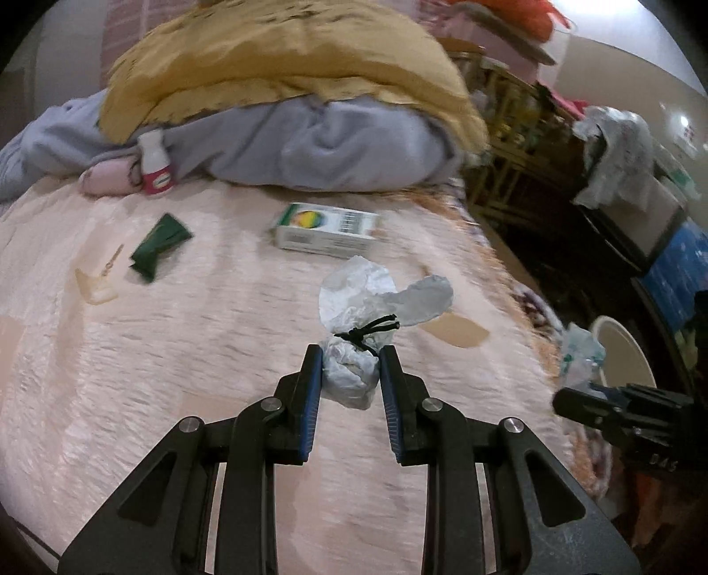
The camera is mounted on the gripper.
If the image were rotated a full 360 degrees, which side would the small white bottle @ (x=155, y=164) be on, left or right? left
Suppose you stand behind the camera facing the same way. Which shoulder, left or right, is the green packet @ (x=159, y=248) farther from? right
